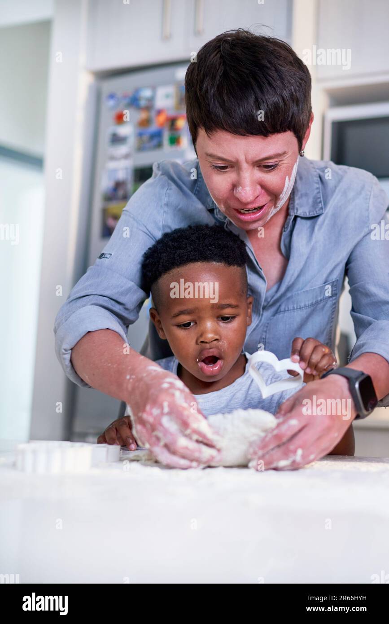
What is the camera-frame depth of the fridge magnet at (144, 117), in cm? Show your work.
Edges: (144, 108), (144, 128)
Physical span across the line of sight ≈ 8.3 cm
Apparent span = 128 − 108 = 20 px
Focal length ≈ 610 px
Depth = focal length × physical span / apparent span = 610 × 8.3 / 20 = 253.2 cm
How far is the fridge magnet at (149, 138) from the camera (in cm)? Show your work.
Edges: (136, 139), (163, 139)
Physical span across the line of sight ≈ 11.7 cm
Apparent span = 163 − 136 = 27 px
Depth = focal length × physical span / apparent span = 610 × 11.7 / 27 = 264.3 cm
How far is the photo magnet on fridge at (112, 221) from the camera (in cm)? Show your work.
Edges: (120, 200), (103, 238)
Physical span across the line of sight ≈ 17.8 cm
Apparent span = √((120 − 103)² + (238 − 200)²) = 42 px
Depth = focal length × physical span / apparent span = 610 × 17.8 / 42 = 258.5 cm
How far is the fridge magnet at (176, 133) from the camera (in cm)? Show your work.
Edges: (177, 114), (177, 148)
Physical span across the line of sight ≈ 13.9 cm
Apparent span = 148 − 114 = 34 px
Depth = focal length × physical span / apparent span = 610 × 13.9 / 34 = 249.4 cm
